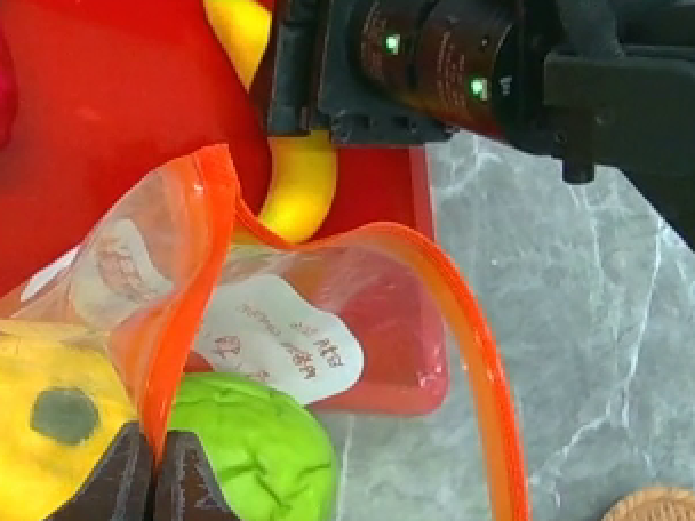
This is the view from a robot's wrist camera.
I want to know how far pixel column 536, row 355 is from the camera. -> 0.600 metres.
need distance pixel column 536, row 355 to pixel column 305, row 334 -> 0.352 metres.
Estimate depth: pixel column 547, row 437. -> 0.582 metres.
